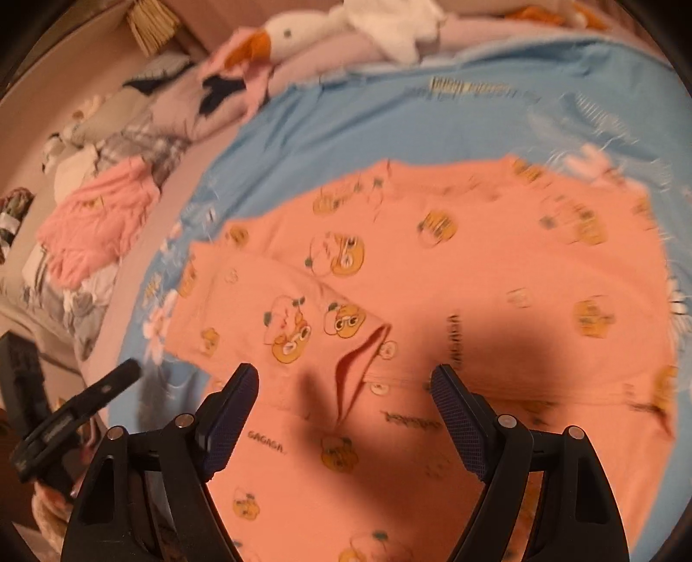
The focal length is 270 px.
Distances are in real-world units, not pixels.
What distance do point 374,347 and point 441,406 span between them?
0.201 ft

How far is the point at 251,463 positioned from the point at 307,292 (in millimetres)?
130

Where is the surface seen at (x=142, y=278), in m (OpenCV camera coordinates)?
(-0.375, -0.034, 0.388)

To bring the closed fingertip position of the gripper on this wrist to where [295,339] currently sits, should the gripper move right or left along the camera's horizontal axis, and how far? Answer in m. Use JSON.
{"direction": "left", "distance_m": 0.034}

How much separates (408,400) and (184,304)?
0.25 metres

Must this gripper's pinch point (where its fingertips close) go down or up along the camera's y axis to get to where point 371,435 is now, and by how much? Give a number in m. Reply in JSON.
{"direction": "down", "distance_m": 0.040}

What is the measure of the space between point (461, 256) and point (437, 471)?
0.12m

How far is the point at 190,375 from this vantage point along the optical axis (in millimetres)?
219

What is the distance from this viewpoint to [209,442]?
2.53 inches

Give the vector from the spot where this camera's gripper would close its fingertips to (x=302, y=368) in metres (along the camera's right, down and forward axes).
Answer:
(-0.028, 0.009, 0.034)

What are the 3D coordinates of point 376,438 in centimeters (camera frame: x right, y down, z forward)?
(1.7, 7.8, 13.1)

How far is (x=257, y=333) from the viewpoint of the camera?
0.601 ft

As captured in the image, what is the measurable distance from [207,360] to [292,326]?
8.4 cm

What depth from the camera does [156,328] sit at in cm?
28.8

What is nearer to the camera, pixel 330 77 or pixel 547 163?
pixel 547 163

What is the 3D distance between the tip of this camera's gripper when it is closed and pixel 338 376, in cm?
2.6

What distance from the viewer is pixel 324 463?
0.444 feet

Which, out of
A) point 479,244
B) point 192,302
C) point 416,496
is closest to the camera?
point 416,496

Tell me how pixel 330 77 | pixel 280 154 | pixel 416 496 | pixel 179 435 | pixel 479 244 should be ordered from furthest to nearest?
pixel 330 77, pixel 280 154, pixel 479 244, pixel 416 496, pixel 179 435

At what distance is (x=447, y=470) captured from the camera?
0.11 m

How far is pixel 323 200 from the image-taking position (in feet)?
0.76

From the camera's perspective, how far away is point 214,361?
189 mm

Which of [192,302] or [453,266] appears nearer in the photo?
[453,266]

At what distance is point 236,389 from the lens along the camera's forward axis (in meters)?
0.09

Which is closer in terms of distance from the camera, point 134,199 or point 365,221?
point 365,221

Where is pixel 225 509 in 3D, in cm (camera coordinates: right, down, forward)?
(-9.1, 16.1, 14.0)

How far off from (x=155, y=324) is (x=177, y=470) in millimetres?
324
